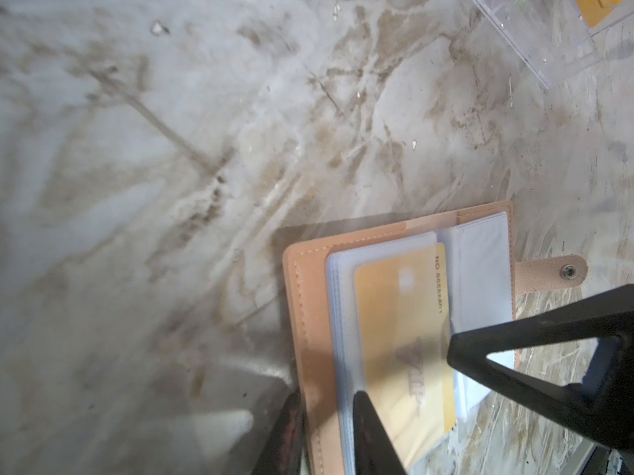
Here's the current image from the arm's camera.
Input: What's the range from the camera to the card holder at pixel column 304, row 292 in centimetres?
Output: Depth: 9.1 centimeters.
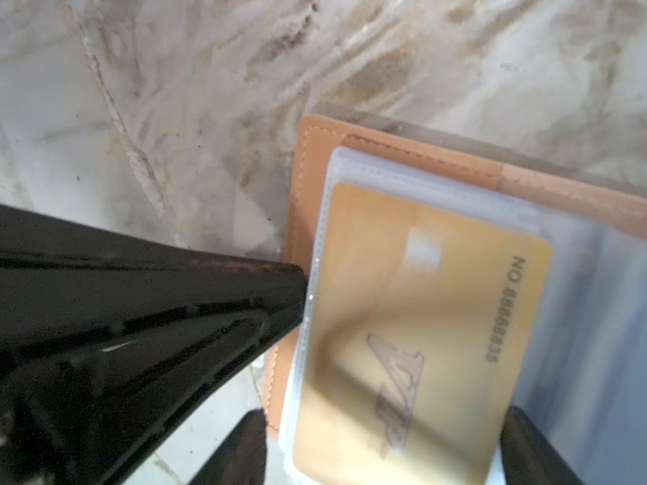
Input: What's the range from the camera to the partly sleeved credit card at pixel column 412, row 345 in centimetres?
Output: Depth: 9.4 centimeters.
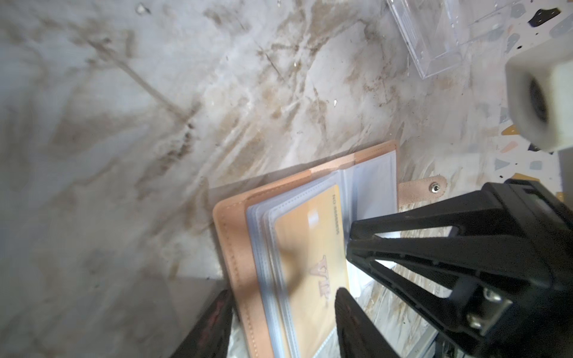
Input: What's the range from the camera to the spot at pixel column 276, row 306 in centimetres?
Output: Depth: 10.5 centimeters.
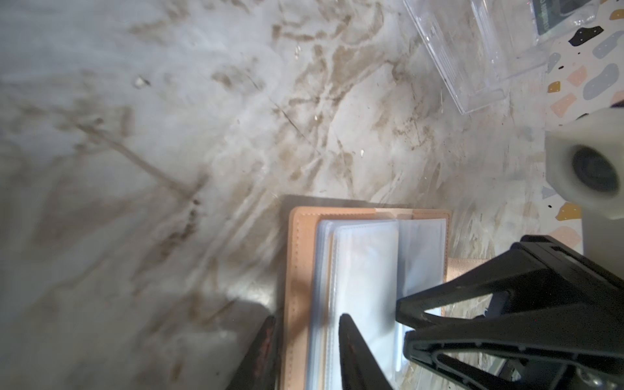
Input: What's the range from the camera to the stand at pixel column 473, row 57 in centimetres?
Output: Depth: 21.6 centimeters.
